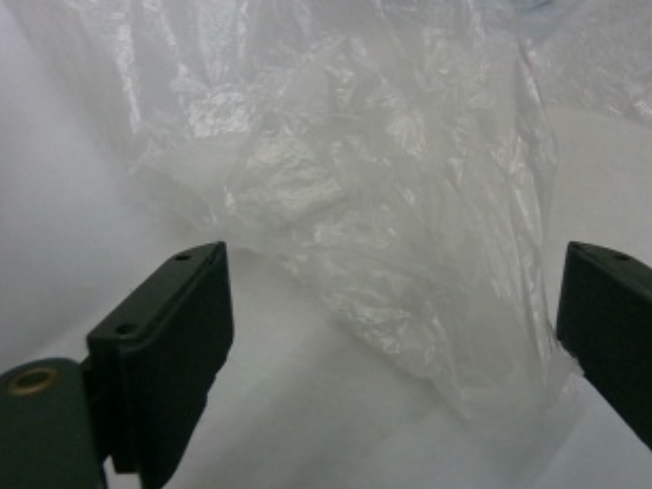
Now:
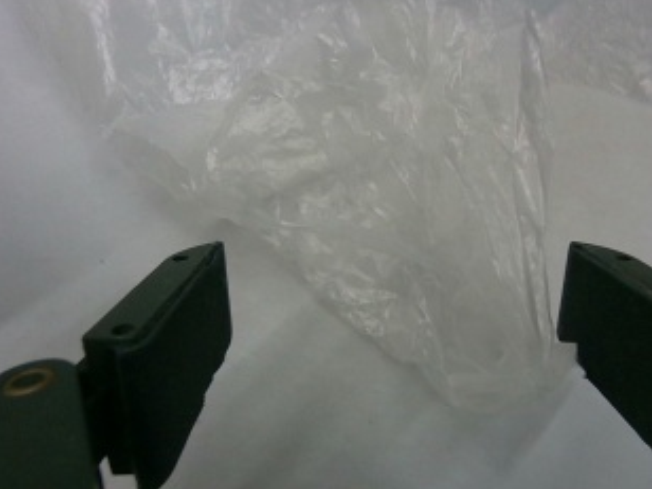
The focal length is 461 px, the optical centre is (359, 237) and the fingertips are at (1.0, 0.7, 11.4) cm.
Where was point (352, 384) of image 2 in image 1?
[368, 400]
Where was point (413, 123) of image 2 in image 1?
[421, 145]
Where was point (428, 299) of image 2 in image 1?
[440, 316]
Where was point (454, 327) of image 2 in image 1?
[467, 341]
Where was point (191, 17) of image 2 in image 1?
[209, 55]
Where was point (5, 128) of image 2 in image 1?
[40, 167]
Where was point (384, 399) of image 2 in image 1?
[397, 414]
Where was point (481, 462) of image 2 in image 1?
[493, 474]
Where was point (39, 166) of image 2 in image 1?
[71, 202]
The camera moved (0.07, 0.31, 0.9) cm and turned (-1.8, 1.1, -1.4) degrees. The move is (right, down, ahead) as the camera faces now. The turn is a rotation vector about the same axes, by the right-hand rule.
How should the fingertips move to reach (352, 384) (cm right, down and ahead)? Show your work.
Same point in image 1: (368, 400)
Lens distortion: small
Without the rotation = (368, 400) rotated by (1.8, -1.1, 1.4) degrees = (355, 384)
Shift in x = 355 - 352 = 3 px, too small to triangulate
Depth ~ 12.5 cm
Right of the camera = (x - centre x) * depth / focal length = (352 - 359) * 12.5 / 461 = -0.2 cm
Down from the camera = (y - centre y) * depth / focal length = (384 - 237) * 12.5 / 461 = 4.0 cm
Offset = (right, down, depth) - fingertips = (-0.2, 4.0, 12.5) - (1.0, 0.7, 11.4) = (-1.2, 3.3, 1.1) cm
Is that point where the fingertips would close? no
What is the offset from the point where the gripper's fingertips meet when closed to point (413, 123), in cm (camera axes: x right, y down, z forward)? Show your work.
Same point in image 1: (421, 145)
Lens distortion: small, but the point shifts too little to triangulate reliably
Depth ~ 16.9 cm
Right of the camera = (x - centre x) * depth / focal length = (413 - 359) * 16.9 / 461 = 2.0 cm
Down from the camera = (y - centre y) * depth / focal length = (123 - 237) * 16.9 / 461 = -4.2 cm
Offset = (right, down, depth) - fingertips = (2.0, -4.2, 16.9) - (1.0, 0.7, 11.4) = (1.0, -4.9, 5.5) cm
Is that point where the fingertips would close? no
